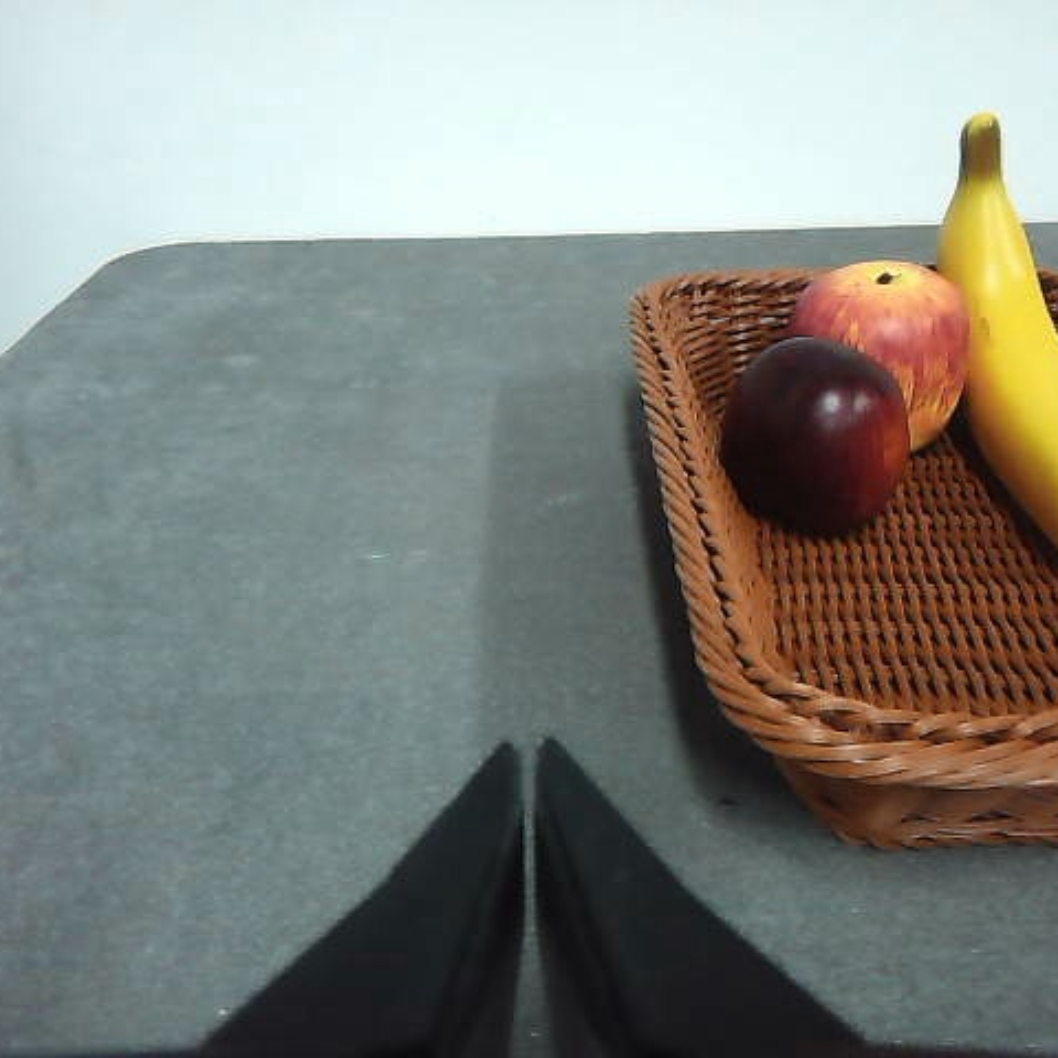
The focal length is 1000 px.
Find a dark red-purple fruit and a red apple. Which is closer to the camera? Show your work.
Dark red-purple fruit: at (814, 446), depth ≈ 32.5 cm
Red apple: at (893, 309), depth ≈ 36.1 cm
Depths: 32.5 < 36.1
Closer to the camera: dark red-purple fruit
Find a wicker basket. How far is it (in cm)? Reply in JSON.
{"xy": [942, 682], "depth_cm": 29.0}
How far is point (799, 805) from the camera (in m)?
0.266
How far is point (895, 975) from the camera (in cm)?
22.6
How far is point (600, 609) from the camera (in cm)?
34.0
